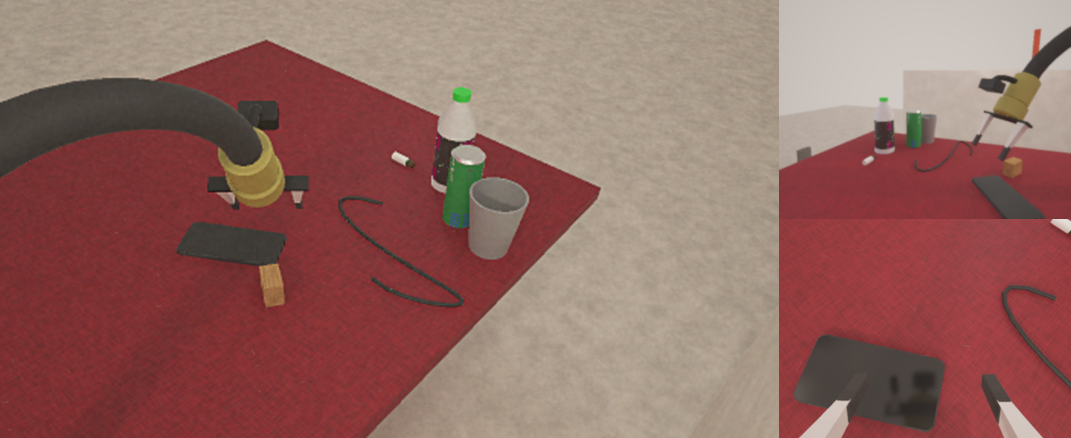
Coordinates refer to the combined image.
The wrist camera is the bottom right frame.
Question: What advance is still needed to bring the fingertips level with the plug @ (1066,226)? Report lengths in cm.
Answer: ~18.8 centimetres

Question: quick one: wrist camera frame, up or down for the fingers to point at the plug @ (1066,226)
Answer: up

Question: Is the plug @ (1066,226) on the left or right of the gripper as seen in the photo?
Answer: right

